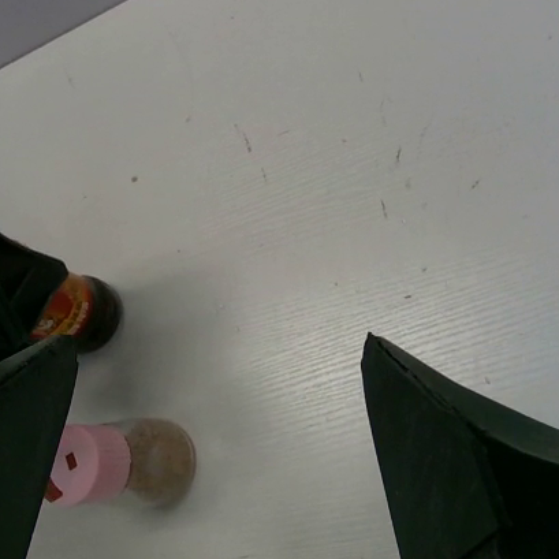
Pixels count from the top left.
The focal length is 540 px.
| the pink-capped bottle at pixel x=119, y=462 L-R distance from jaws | 6.7 cm left. |
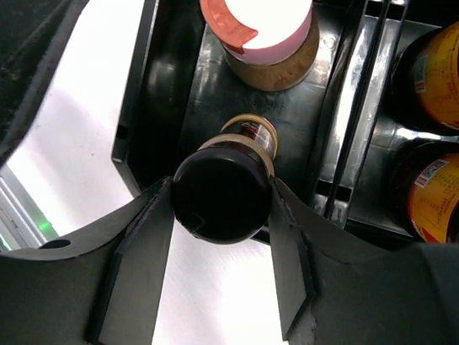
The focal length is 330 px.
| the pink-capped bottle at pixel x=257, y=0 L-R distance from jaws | 1.5 cm right. |
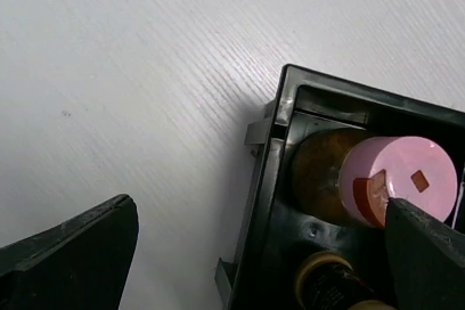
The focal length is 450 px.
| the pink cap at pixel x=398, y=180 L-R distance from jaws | 6.2 cm right. |
